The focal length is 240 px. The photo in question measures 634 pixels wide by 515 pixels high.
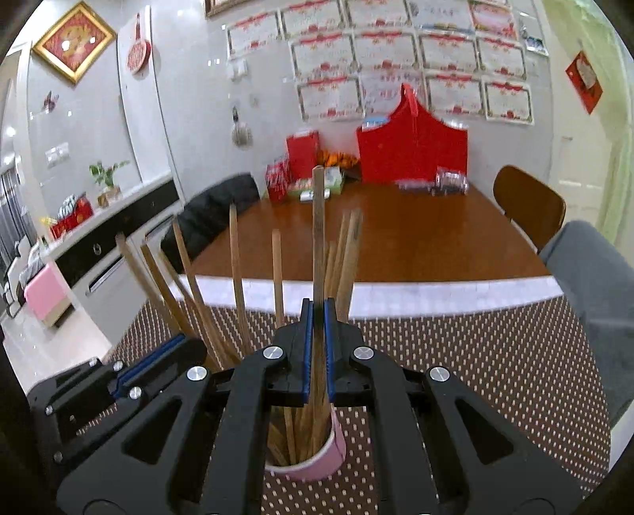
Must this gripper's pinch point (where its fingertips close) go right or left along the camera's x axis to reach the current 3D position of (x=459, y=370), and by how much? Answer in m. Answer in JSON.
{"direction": "right", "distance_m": 0.175}

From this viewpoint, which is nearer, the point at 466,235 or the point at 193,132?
the point at 466,235

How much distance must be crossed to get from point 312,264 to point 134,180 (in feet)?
4.87

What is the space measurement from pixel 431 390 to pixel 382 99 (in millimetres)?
1055

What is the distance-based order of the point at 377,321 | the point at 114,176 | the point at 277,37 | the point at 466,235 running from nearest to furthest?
the point at 377,321 → the point at 466,235 → the point at 277,37 → the point at 114,176

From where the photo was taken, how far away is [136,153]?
118.8 centimetres

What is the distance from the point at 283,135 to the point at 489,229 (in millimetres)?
917

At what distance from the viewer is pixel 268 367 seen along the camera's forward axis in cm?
6.9

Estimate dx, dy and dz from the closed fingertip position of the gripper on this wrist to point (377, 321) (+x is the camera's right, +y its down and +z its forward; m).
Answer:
(0.085, 0.076, 0.209)

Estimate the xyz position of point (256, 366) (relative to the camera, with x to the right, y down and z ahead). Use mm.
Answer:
(-20, 39, 70)

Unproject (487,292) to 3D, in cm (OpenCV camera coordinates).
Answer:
(28.1, 8.1, 33.2)

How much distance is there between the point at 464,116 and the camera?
0.80 metres

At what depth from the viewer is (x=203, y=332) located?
359 mm

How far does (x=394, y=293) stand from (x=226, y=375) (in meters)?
0.35

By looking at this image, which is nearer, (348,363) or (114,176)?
(348,363)

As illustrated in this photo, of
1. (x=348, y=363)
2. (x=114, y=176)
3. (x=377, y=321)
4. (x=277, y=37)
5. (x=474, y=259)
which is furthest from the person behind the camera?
(x=114, y=176)

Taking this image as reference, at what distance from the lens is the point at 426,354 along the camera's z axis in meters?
0.27

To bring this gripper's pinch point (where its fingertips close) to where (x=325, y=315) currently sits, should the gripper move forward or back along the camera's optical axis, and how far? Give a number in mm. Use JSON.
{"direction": "back", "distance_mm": 25}

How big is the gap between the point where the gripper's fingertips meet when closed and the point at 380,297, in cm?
27.2

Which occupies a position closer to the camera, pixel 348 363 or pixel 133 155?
pixel 348 363

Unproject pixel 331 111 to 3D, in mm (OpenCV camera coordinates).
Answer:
(55, -566, 937)

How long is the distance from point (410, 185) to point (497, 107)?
61.4 cm

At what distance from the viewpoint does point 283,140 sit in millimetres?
1048

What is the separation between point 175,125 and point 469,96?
1492mm

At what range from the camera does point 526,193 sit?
597mm

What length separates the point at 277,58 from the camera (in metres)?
0.84

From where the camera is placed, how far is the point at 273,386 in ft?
0.21
